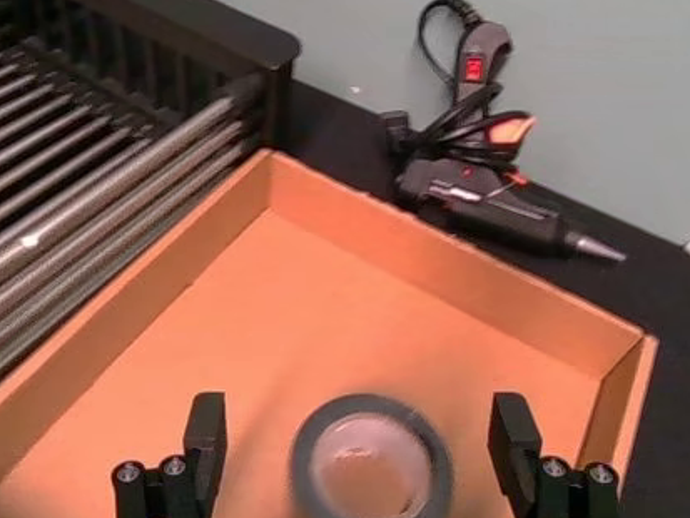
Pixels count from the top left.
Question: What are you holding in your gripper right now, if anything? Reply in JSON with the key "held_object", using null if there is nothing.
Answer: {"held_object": null}

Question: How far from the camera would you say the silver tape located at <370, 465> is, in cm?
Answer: 27.2cm

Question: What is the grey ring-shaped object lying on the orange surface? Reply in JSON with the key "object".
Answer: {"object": "roll of tape"}

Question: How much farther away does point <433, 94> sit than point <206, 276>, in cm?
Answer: 7.3cm

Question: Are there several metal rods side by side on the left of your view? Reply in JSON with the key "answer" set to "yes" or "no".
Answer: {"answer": "yes"}

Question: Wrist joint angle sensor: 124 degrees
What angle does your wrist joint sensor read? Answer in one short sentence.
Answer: My wrist joint sensor reads 124 degrees.

